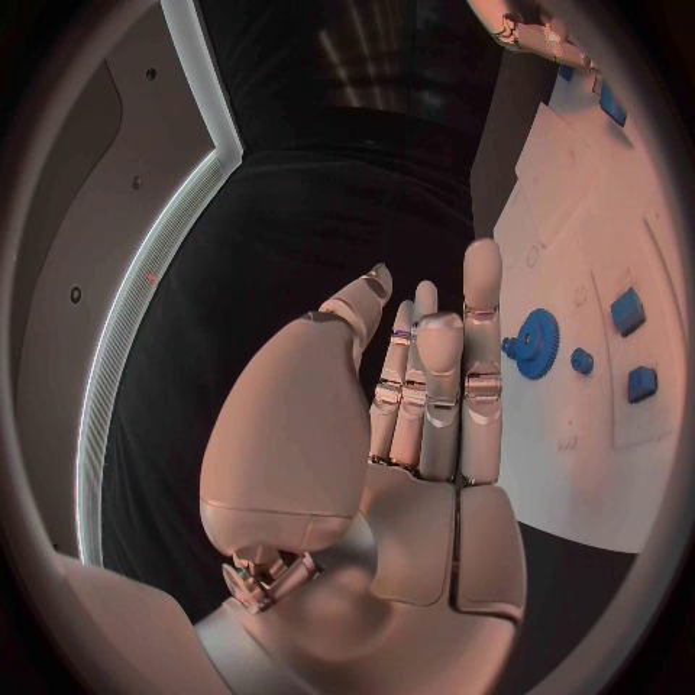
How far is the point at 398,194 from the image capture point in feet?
2.86

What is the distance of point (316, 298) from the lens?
76.1cm

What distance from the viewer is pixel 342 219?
0.86m

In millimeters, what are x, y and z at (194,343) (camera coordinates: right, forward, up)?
(-744, 773, 24)

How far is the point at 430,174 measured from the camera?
35.55 inches

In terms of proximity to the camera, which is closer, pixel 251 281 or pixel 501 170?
pixel 501 170

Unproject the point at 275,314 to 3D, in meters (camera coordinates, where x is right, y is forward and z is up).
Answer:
(-0.302, 0.764, 0.114)

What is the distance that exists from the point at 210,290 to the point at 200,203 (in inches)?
28.46

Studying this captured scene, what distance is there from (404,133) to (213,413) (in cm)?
150.2

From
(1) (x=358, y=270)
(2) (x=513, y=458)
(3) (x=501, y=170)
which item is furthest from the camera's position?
(1) (x=358, y=270)

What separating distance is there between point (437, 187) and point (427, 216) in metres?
0.23

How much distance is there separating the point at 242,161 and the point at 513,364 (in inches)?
75.16

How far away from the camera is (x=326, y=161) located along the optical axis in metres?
1.01

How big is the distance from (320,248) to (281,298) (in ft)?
0.82

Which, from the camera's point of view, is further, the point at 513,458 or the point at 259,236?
the point at 259,236

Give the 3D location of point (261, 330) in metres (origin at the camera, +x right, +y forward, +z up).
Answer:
(-0.360, 0.752, 0.062)

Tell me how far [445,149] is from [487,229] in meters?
0.93

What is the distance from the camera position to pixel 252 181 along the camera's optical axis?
1.05 meters

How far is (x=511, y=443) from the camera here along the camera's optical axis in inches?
6.76

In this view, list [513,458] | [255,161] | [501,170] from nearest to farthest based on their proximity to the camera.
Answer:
[513,458] < [501,170] < [255,161]

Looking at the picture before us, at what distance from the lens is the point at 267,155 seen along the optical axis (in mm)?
1125

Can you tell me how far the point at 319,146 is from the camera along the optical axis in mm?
1047
